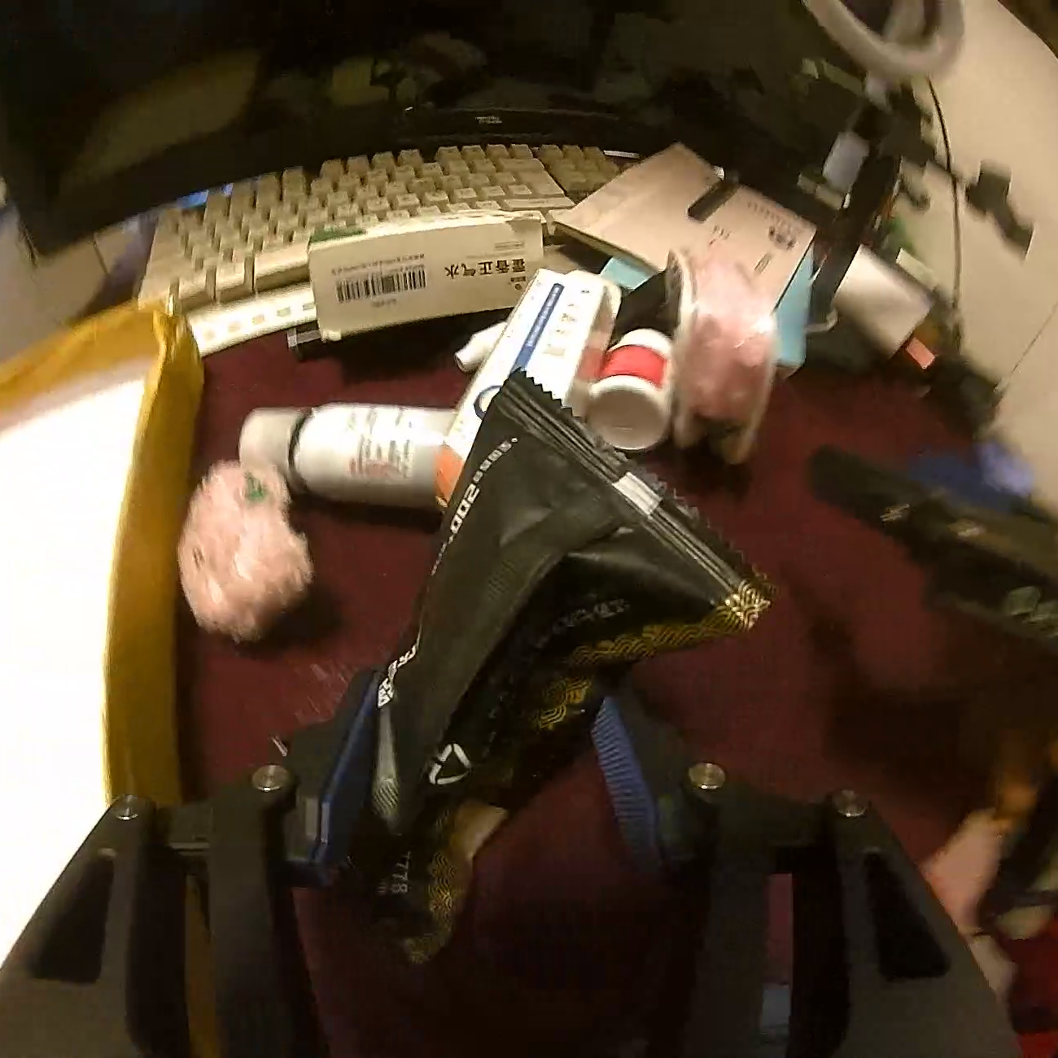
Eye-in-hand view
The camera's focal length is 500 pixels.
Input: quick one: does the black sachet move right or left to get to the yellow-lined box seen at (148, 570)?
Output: left
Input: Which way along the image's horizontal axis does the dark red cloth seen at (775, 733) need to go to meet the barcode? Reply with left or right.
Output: left
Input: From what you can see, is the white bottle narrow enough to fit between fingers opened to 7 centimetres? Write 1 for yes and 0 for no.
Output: 1
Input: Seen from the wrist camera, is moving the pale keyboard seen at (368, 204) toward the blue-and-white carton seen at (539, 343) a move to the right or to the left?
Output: right
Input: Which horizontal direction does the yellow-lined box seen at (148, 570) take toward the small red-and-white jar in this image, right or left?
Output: right
